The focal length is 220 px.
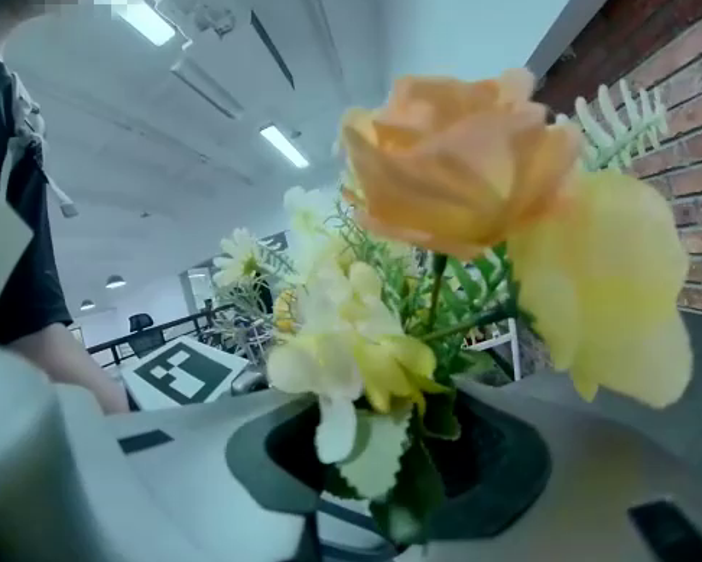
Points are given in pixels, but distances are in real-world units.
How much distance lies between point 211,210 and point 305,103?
11.338 ft

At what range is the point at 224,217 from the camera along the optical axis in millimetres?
4517

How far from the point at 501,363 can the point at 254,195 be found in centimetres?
504.9

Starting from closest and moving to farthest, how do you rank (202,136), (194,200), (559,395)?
(559,395) → (202,136) → (194,200)

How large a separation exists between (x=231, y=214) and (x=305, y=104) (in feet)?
9.96

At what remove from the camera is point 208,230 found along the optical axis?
460.3cm

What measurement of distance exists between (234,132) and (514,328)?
13.356ft

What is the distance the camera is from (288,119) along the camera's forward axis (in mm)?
2591

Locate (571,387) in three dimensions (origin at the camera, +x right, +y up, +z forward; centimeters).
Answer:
(34.7, -18.4, 22.4)

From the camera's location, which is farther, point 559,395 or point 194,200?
point 194,200

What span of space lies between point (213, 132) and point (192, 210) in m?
2.65

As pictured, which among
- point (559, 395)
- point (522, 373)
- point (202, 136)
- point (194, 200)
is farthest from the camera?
point (194, 200)

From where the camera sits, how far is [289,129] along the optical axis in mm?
2654

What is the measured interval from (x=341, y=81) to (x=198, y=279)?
5585 mm

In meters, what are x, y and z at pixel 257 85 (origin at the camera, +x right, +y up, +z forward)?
(-0.937, 1.763, 1.538)

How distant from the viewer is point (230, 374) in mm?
156

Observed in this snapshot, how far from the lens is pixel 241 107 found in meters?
1.75

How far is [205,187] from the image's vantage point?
4.22 metres

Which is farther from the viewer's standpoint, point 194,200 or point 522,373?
point 194,200

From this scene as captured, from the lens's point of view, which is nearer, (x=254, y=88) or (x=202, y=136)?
(x=254, y=88)

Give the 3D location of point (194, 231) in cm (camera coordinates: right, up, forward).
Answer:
(-375.1, 110.3, 465.0)

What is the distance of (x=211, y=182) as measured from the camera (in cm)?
411.2

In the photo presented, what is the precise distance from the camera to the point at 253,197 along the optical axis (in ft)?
14.38
